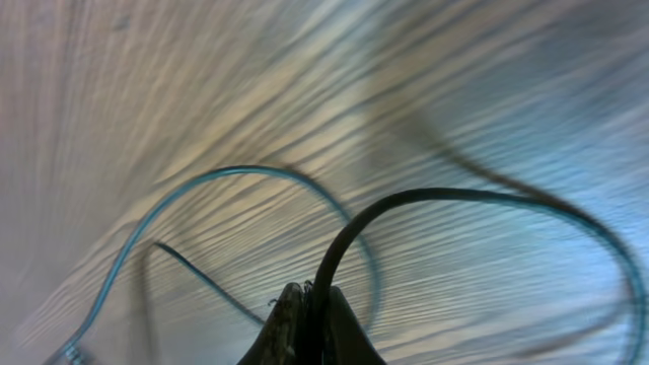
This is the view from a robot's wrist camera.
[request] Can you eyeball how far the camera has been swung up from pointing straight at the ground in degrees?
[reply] 38°
